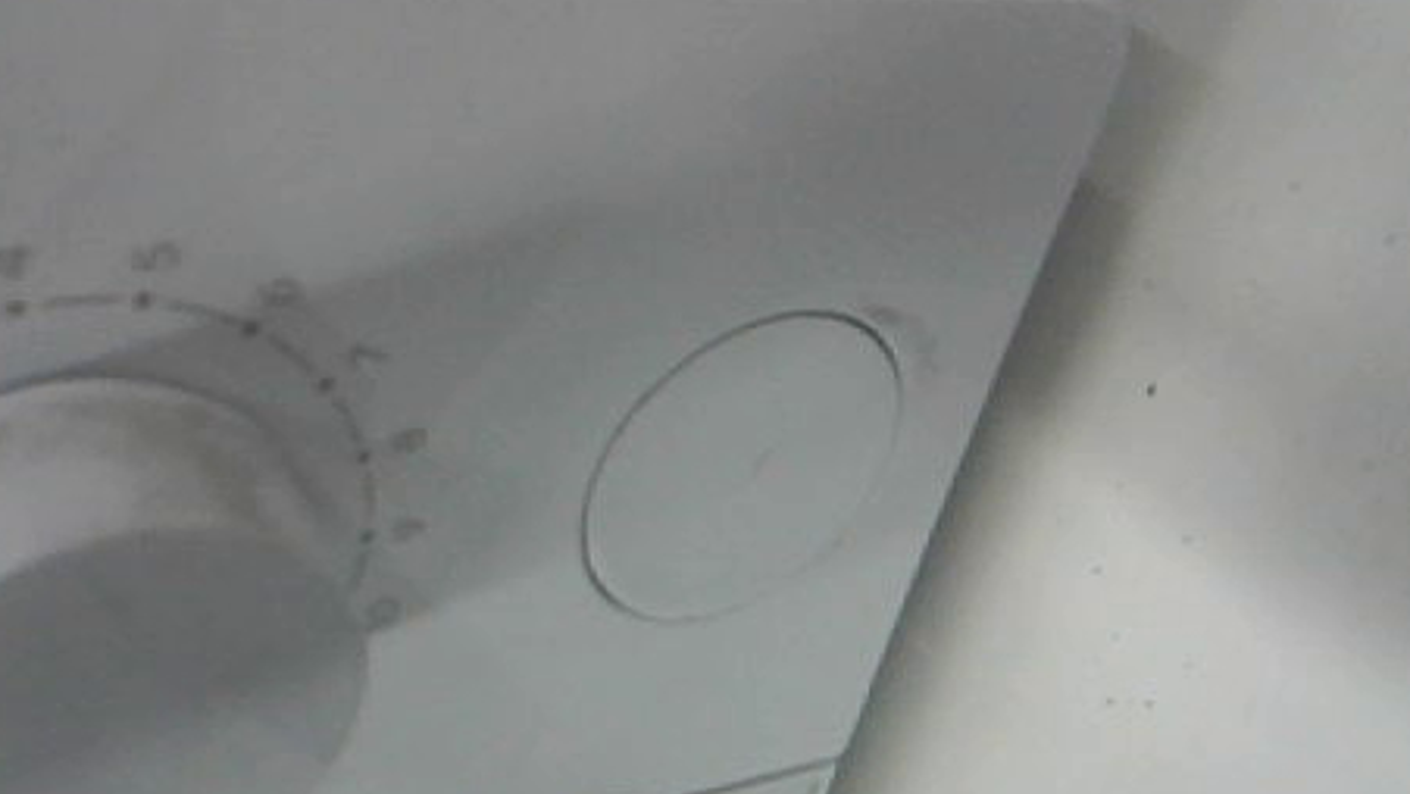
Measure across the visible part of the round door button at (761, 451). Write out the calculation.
Real span ≈ 3.5 cm
Edges: (595, 581), (889, 352)
Span in the image = √((889 - 595)² + (581 - 352)²) = 373 px
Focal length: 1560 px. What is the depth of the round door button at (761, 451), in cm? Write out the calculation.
Distance = focal length · real span / span in the image = 1560 · 3.5 / 373 = 14.6 cm
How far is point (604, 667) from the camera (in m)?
0.153
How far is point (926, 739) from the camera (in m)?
0.194
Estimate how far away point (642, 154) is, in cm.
12.0
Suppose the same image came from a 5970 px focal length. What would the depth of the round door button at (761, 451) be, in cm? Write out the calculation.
Distance = focal length · real span / span in the image = 5970 · 3.5 / 373 = 56.0 cm
